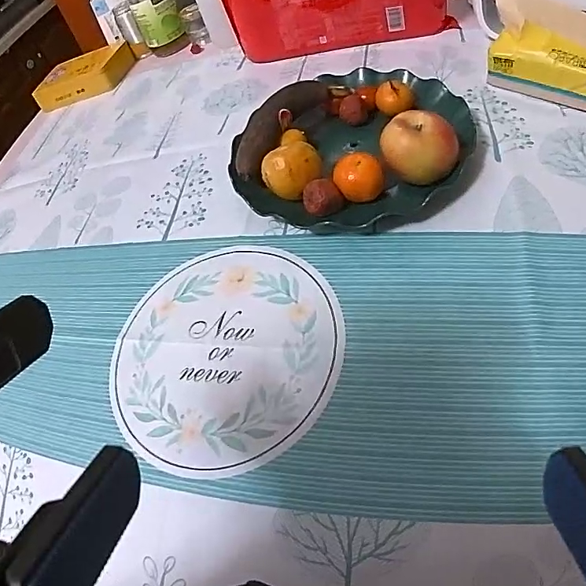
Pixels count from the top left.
Input: If someone claimed the orange @ (359, 174) is smaller than the yellow tissue pack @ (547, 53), would they be in error?
Output: No.
Input: If only a small saucer is free to put one down on, which would fit on it less easily, the yellow tissue pack or the orange @ (359, 174)?
Output: The yellow tissue pack.
Input: With a barrier placed midway between the yellow tissue pack and the orange @ (359, 174), which side of it in the image, left or right, would the arm reach to grab the orange @ (359, 174)?
Output: Left.
